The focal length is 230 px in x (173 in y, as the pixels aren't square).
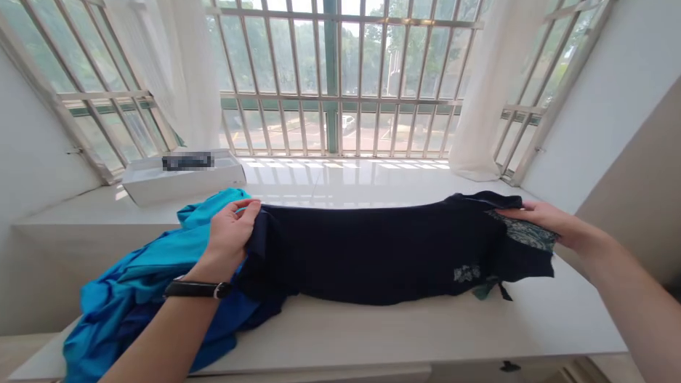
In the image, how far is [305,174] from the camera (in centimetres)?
144.6

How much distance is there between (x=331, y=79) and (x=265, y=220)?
1.036 meters

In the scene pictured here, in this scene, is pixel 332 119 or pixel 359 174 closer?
pixel 332 119

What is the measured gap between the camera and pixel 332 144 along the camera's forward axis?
51.17 inches

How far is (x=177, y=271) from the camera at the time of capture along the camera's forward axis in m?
0.395

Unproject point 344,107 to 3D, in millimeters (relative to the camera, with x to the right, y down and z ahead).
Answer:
(21, -574, 1118)

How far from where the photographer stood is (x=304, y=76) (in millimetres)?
1078

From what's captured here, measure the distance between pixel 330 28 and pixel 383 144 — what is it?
736 millimetres

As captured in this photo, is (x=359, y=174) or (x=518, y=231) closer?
(x=518, y=231)

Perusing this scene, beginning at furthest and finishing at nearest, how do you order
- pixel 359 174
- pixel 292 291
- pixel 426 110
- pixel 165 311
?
pixel 359 174 → pixel 426 110 → pixel 292 291 → pixel 165 311

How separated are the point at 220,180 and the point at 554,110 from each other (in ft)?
4.478

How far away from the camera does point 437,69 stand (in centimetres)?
94.0

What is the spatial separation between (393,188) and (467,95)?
0.770m

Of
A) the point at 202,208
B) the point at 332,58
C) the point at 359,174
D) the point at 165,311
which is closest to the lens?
the point at 165,311

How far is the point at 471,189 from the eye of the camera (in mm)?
1072

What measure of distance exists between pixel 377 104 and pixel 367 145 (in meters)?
0.297

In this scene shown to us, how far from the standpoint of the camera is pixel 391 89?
3.373ft

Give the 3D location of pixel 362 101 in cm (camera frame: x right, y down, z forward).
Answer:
(11.5, -60.8, 108.8)

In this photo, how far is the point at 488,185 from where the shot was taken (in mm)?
1009

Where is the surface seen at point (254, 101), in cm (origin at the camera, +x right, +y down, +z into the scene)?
(-43.1, -60.1, 113.7)

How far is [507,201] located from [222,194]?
0.602m

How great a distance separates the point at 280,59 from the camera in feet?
3.232
